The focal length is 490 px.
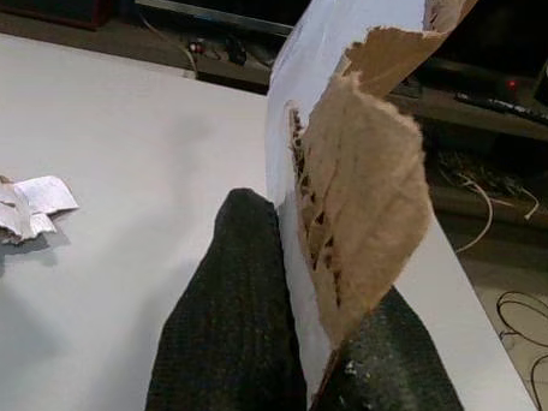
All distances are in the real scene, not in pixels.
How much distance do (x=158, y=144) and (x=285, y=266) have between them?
367 millimetres

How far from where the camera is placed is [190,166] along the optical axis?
0.40 m

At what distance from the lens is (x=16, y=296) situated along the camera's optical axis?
0.24 m

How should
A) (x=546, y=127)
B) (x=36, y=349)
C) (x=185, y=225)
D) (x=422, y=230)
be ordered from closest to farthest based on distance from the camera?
(x=422, y=230) < (x=36, y=349) < (x=185, y=225) < (x=546, y=127)

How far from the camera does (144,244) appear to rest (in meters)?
0.30

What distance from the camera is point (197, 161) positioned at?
0.41 m

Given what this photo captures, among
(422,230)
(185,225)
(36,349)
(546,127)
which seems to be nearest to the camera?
(422,230)

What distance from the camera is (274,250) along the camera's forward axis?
72mm

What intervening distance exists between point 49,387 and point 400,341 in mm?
188

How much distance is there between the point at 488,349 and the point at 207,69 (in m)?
0.91

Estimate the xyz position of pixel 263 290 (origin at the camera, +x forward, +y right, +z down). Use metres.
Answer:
(0.065, -0.001, 0.011)

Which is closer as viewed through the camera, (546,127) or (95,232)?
(95,232)

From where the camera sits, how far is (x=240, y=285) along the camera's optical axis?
0.07m

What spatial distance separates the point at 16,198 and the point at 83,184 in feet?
0.16

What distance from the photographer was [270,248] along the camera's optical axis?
0.07 m

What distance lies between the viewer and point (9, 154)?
0.35 meters

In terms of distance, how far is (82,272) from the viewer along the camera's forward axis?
26.5cm

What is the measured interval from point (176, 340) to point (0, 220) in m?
0.24

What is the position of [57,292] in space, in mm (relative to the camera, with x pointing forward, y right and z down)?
(248, -112, 45)

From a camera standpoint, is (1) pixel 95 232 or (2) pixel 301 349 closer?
(2) pixel 301 349

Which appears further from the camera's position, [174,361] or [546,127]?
[546,127]

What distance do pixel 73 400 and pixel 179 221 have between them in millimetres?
145

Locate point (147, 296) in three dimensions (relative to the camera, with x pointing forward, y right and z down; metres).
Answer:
(0.262, -0.068, 0.049)
